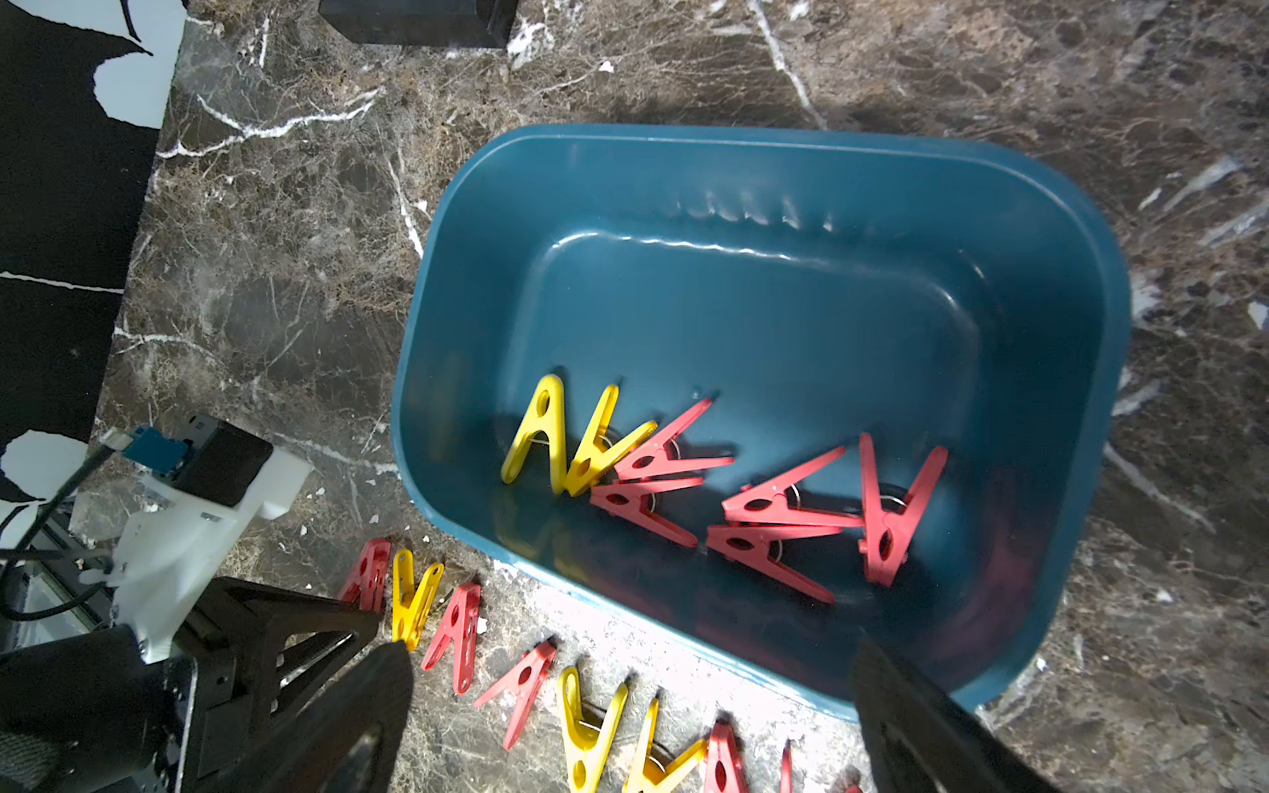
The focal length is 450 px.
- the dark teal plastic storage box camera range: 168 mm
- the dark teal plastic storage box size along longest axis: 244 mm
